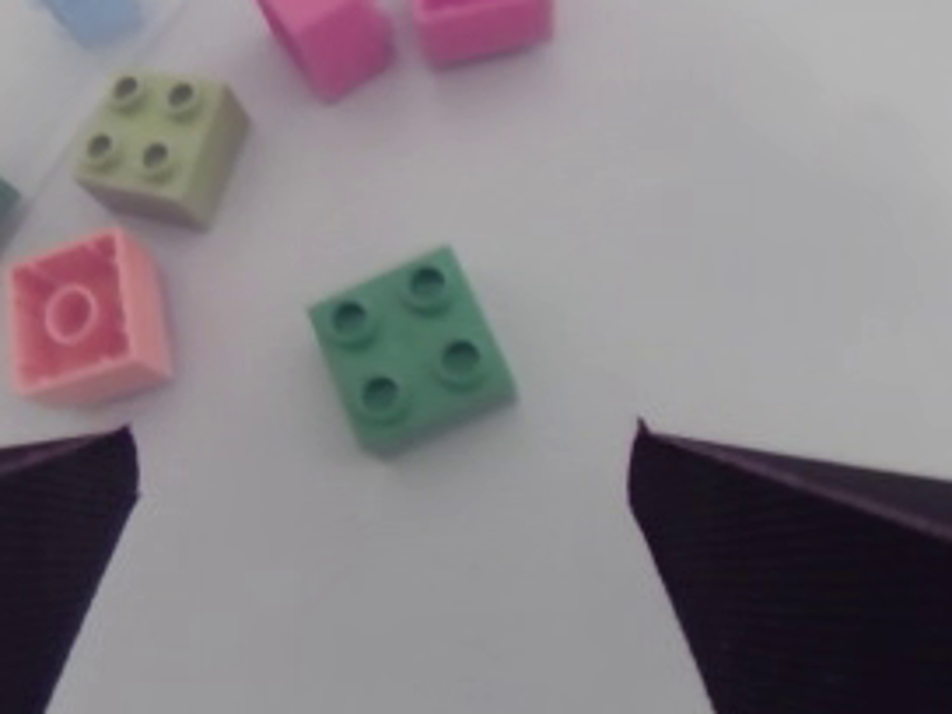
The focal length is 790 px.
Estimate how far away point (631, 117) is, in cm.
17.8
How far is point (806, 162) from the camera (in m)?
0.166
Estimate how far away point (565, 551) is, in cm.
14.8
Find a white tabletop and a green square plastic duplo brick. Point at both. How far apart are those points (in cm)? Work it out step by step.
White tabletop: pixel (873, 92), depth ≈ 16.8 cm
Green square plastic duplo brick: pixel (414, 348), depth ≈ 14.9 cm
Difference across the image ≈ 13.0 cm
Depth difference = 16.8 - 14.9 = 1.9 cm
Total distance = √(difference across the image² + depth difference²) = √(13.0² + 1.9²) = 13.1 cm
